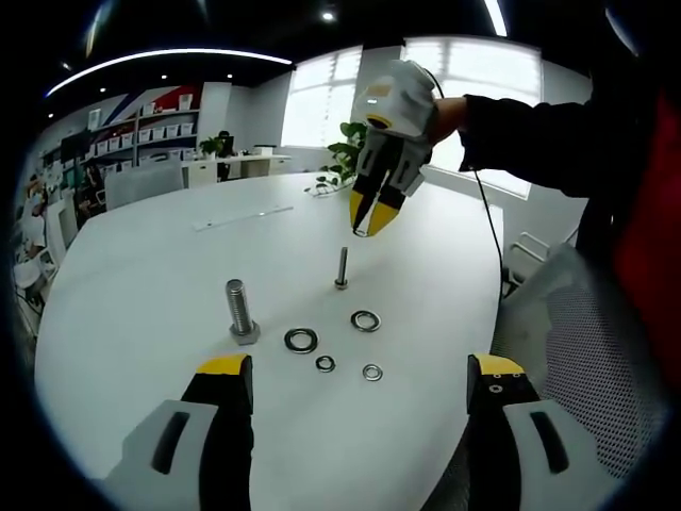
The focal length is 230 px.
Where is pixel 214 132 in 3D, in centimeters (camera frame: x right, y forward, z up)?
(-327.9, 403.1, 304.9)

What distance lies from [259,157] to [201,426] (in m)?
3.552

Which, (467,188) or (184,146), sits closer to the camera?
(467,188)

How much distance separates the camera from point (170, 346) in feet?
0.564

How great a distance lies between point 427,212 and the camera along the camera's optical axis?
0.844m

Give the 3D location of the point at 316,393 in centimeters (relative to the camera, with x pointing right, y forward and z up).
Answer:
(-3.1, 17.3, -11.8)

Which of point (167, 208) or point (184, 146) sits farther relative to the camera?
point (184, 146)

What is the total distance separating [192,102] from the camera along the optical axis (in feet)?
10.653

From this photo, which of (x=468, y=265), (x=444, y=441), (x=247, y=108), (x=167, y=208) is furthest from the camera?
(x=247, y=108)

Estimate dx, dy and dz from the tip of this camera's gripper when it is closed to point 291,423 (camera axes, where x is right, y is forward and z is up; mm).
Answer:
(-52, 27, -73)

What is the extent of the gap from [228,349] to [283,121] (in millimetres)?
4737

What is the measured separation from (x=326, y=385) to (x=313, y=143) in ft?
12.992

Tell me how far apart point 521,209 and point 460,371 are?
2279mm

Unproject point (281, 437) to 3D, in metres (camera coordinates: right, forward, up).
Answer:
(-0.054, 0.129, -0.138)

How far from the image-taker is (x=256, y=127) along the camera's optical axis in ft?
14.135

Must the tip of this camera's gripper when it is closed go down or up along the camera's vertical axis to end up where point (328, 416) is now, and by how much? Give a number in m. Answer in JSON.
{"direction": "down", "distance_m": 0.071}

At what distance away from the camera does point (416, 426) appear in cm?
14.9

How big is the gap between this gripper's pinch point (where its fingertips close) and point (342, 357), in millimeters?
108

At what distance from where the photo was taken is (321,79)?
2.965 metres

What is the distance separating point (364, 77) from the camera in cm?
243.4

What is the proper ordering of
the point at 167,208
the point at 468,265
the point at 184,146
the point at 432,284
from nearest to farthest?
the point at 432,284 < the point at 468,265 < the point at 167,208 < the point at 184,146

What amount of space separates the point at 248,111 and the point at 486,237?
20.039 ft

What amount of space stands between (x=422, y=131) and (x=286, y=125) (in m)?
4.557

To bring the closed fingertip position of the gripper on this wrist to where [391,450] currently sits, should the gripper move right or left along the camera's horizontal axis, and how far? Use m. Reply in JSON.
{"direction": "right", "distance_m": 0.028}

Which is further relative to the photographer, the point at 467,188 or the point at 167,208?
the point at 467,188

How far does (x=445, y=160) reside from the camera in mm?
2176

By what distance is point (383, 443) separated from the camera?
0.442ft
